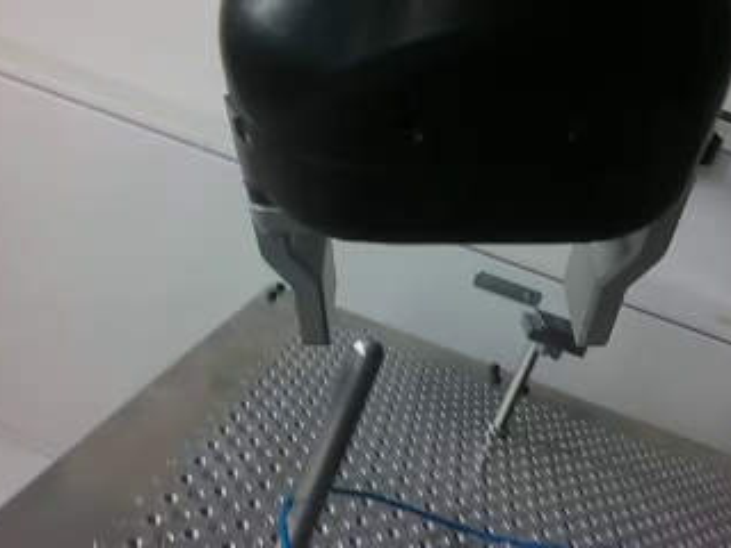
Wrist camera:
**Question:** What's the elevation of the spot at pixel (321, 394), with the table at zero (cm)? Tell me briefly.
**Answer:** Its height is 0.0 centimeters.

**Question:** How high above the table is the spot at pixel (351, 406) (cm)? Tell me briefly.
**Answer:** Its height is 13.0 centimeters.

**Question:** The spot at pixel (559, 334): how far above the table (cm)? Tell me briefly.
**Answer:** It's 11.1 centimeters up.

